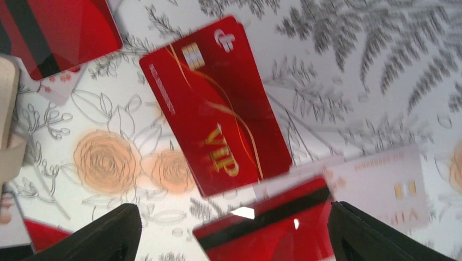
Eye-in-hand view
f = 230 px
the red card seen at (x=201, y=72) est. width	2.1 in
